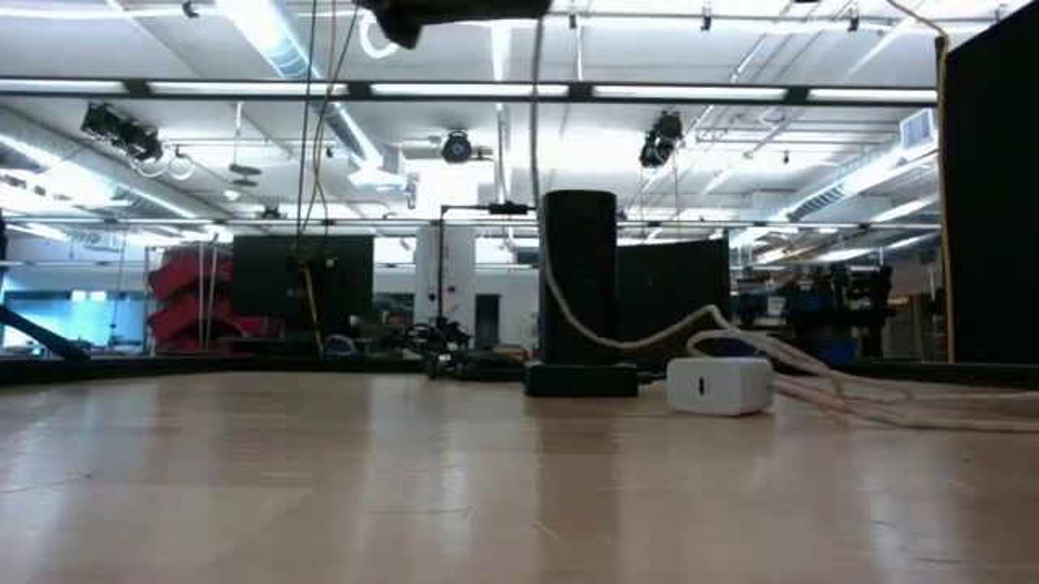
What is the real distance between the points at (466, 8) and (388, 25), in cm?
7.6
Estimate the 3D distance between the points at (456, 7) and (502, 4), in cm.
2.3
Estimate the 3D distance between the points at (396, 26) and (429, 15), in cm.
5.2
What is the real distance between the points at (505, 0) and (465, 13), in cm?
2.5
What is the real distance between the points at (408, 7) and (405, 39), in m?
0.060
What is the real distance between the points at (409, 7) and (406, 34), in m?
0.054
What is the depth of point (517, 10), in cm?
27.5
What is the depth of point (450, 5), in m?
0.266
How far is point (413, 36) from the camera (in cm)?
34.6
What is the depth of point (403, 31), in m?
0.329
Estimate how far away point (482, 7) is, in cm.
26.9
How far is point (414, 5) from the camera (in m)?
0.279
